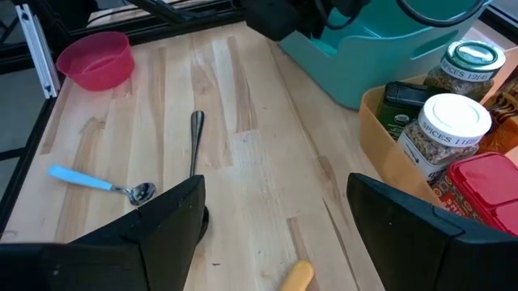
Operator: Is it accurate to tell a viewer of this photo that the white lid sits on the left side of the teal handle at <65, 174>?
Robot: no
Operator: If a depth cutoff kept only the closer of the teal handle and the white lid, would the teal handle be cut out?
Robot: yes
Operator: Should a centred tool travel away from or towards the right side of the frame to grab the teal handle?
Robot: away from
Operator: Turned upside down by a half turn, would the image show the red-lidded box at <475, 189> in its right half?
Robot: no
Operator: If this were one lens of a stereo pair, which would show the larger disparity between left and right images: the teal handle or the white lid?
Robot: the white lid
